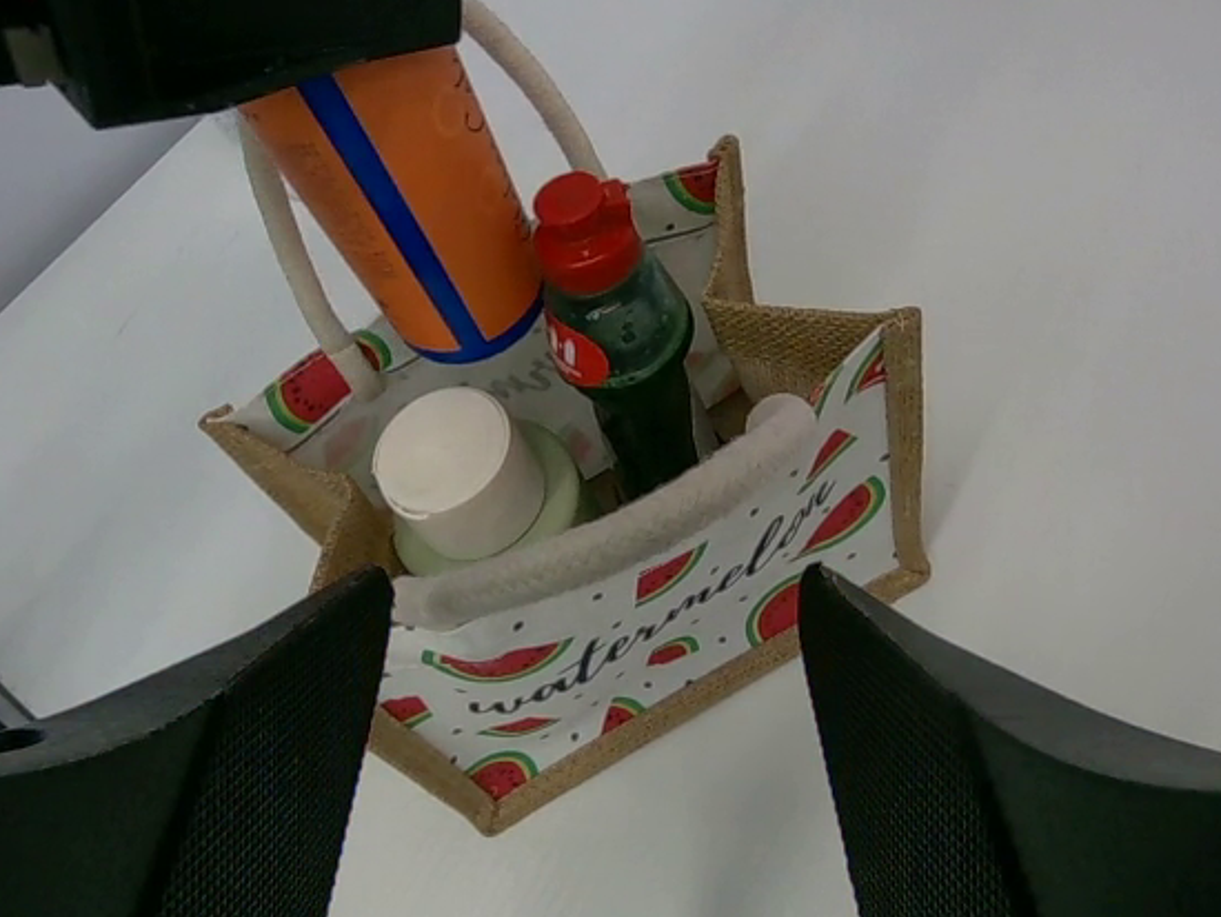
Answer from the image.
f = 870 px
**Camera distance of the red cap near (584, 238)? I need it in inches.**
9.8 inches

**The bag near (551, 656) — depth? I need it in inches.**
10.5 inches

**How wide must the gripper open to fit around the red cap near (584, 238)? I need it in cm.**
2.8 centimeters

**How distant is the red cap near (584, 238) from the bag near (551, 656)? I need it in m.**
0.125 meters

